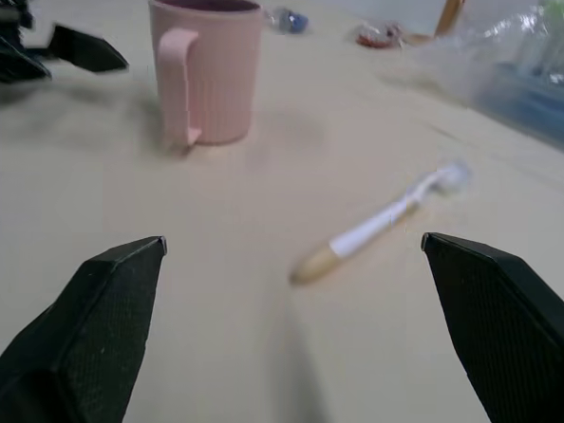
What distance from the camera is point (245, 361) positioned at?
6.24 inches

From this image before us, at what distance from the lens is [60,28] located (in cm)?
28.5

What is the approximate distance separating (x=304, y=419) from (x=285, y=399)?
1.0cm

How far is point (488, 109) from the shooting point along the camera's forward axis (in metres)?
0.437

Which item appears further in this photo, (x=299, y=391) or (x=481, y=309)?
(x=299, y=391)

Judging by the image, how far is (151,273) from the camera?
9.3 cm

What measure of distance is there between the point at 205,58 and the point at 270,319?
16.9cm

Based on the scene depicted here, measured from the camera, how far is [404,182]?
28.4cm

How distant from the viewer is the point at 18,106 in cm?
30.5

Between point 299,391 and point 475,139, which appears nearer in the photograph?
point 299,391

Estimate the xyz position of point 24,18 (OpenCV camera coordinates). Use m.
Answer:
(-0.191, -0.144, 0.276)

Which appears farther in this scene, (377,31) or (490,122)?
(377,31)

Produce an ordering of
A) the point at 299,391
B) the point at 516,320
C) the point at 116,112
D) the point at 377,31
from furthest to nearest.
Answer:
1. the point at 377,31
2. the point at 116,112
3. the point at 299,391
4. the point at 516,320

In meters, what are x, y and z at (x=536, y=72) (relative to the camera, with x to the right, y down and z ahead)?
(0.283, -0.155, 0.415)

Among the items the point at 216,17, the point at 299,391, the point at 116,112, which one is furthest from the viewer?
the point at 116,112

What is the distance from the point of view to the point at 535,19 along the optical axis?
15.99 inches

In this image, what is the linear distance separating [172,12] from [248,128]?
0.109 m

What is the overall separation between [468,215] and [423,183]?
4.0 centimetres

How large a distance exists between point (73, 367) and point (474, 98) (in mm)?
498

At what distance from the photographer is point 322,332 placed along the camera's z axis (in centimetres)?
17.5

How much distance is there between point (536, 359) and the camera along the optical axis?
61mm

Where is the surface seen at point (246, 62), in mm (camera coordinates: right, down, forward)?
(-25, -104, 261)

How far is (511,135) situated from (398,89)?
13.9 cm
